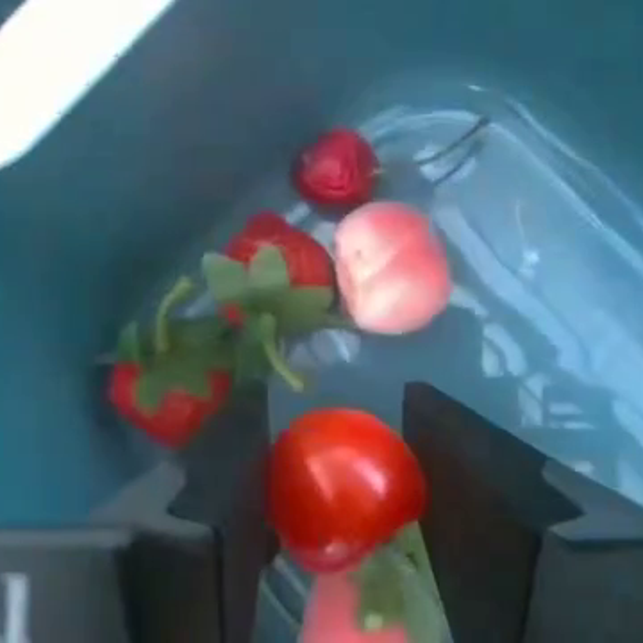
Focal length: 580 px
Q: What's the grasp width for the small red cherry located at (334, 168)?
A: 23 millimeters
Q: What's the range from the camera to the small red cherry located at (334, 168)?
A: 153 millimeters
